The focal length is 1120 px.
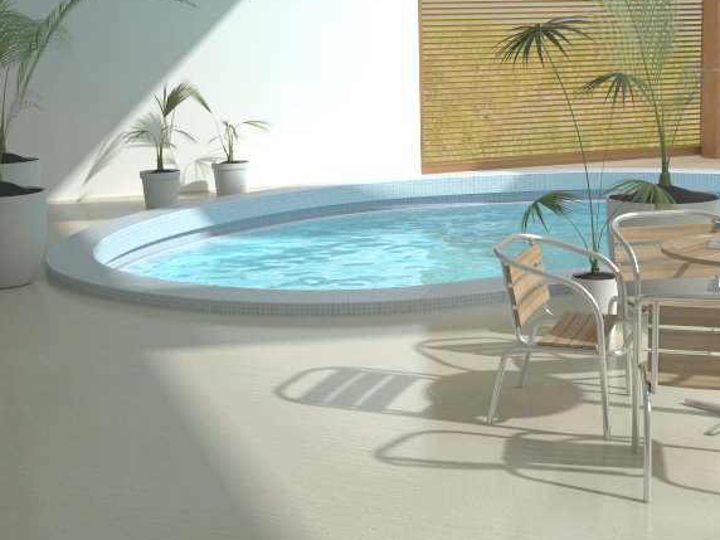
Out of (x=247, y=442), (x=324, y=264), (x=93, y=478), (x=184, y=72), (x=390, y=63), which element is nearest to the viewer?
(x=93, y=478)

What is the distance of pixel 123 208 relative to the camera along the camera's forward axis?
37.3 ft

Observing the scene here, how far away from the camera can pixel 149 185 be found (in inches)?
441

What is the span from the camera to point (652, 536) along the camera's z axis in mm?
3620

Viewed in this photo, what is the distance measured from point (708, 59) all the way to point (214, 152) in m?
6.57

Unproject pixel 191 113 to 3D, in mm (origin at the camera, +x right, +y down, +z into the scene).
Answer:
(-1861, -1728, 12247)

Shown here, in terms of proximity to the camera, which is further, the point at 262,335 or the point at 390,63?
the point at 390,63

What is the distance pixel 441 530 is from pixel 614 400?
60.6 inches

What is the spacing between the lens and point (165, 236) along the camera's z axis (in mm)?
10277

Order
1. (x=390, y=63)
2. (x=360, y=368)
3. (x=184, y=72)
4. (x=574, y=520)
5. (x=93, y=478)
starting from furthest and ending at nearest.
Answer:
(x=390, y=63) → (x=184, y=72) → (x=360, y=368) → (x=93, y=478) → (x=574, y=520)

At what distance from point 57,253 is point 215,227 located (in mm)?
2812

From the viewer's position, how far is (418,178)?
12.6m

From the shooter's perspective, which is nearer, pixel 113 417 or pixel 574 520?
pixel 574 520

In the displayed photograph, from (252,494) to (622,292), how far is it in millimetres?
1914

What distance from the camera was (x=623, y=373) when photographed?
5.35 metres

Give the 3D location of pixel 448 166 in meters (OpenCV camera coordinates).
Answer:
(1.09, -1.27, 13.64)

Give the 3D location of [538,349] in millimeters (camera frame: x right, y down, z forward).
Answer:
(716, 317, 4535)

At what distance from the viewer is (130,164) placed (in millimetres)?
12110

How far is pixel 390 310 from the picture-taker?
21.7 feet

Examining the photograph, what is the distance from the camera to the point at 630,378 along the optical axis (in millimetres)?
4997

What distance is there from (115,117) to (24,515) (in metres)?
8.58

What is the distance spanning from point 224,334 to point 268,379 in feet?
3.06

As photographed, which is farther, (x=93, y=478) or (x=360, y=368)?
(x=360, y=368)
